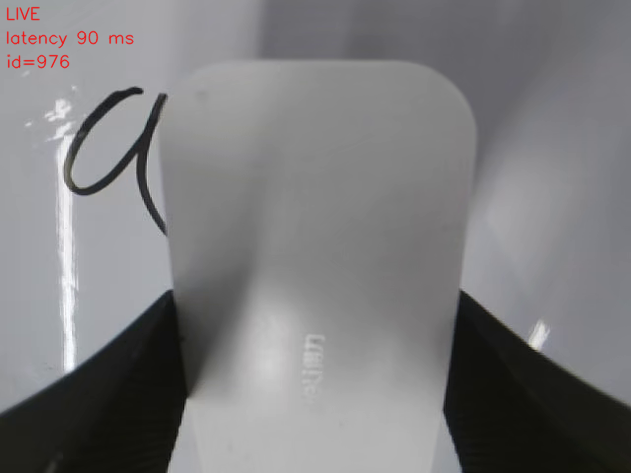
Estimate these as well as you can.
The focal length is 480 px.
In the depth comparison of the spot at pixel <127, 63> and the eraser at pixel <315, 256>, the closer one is the eraser at pixel <315, 256>.
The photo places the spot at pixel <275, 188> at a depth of 100 mm.
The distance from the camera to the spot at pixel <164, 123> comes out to 98 mm.
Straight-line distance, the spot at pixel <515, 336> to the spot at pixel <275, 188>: 55 mm.
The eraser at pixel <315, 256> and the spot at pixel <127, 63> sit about 103 mm from each other.
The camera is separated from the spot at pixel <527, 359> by 86 mm.
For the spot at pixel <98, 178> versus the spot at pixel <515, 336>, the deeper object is the spot at pixel <98, 178>.
